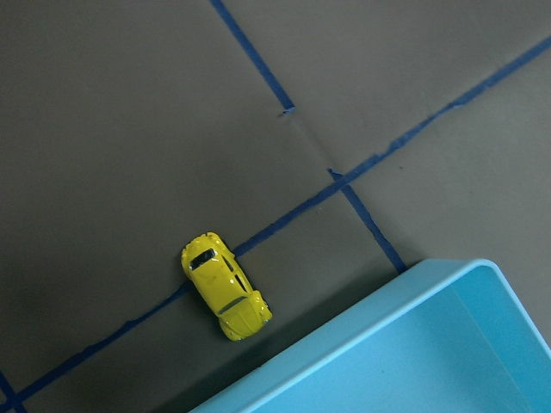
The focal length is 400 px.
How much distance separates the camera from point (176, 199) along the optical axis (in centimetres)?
40.1

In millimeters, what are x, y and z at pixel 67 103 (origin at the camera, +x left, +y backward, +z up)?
(213, -404, 103)

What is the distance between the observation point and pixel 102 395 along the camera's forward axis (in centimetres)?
39.7

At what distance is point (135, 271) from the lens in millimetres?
400

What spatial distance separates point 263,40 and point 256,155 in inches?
4.64

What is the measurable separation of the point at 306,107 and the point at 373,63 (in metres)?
0.08

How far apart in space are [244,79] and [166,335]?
0.27m

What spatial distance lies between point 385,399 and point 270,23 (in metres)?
0.39

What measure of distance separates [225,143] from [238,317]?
171 mm

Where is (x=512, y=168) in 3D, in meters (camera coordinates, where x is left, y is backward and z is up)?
(-0.236, -0.398, 0.037)

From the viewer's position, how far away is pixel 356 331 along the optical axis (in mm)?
308

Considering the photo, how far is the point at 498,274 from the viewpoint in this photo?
301 mm

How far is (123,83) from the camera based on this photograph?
1.327 ft

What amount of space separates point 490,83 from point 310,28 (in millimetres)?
189

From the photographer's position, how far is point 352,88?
1.318 ft

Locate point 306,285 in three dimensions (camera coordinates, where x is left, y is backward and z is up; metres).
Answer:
(-0.030, -0.398, -0.080)

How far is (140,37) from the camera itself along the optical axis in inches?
15.96

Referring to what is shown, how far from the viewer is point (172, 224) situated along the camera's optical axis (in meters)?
0.40
